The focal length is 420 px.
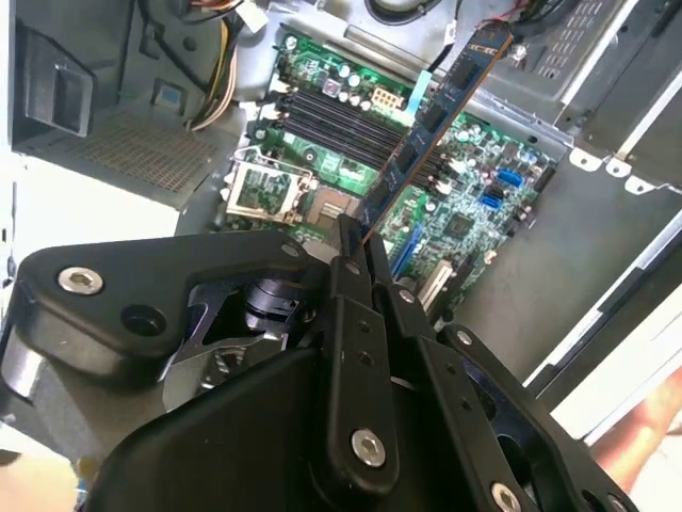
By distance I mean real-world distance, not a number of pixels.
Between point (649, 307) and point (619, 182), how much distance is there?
0.10 meters

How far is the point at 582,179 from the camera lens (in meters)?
0.32

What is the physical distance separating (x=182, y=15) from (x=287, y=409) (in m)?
0.33

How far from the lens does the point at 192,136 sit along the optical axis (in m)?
0.32

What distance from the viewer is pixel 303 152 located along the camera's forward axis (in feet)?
1.14

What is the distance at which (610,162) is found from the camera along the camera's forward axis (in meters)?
0.21

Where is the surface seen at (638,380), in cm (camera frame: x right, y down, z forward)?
(36.3, 15.2, 50.7)

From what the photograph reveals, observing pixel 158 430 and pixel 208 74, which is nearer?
pixel 158 430

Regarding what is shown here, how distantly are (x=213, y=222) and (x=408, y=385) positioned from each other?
1.083 ft

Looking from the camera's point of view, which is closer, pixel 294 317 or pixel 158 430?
pixel 158 430

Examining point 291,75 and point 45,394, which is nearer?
point 45,394

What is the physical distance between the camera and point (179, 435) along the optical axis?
0.190 feet

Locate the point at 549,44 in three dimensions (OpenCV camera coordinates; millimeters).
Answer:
(119, -120, 238)

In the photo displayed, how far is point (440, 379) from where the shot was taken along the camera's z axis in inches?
3.34

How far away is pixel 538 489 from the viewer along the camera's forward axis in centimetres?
8.3

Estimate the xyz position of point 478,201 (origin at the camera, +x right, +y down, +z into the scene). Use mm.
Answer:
(121, -47, 368)

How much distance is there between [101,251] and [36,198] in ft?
0.60

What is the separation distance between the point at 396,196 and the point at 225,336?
0.07 m

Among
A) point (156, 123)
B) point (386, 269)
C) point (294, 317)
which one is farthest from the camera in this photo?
point (156, 123)

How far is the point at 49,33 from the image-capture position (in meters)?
0.20

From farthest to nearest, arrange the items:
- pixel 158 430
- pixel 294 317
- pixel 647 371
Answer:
pixel 647 371, pixel 294 317, pixel 158 430

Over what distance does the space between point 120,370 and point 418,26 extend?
0.33 m

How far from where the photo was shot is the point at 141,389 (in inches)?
2.67
